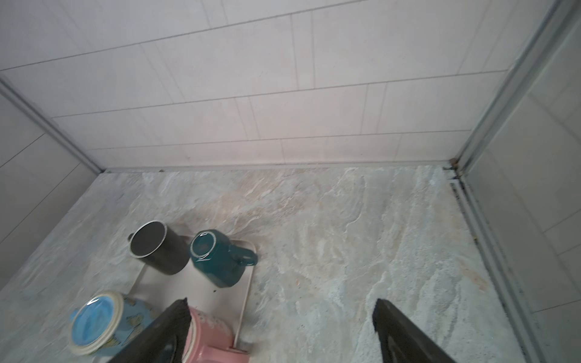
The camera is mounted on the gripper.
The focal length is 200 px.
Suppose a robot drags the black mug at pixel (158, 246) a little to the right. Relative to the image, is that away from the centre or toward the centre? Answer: Toward the centre
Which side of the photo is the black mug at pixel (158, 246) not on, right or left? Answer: Right
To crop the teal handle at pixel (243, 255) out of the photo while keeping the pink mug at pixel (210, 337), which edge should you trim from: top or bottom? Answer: Top
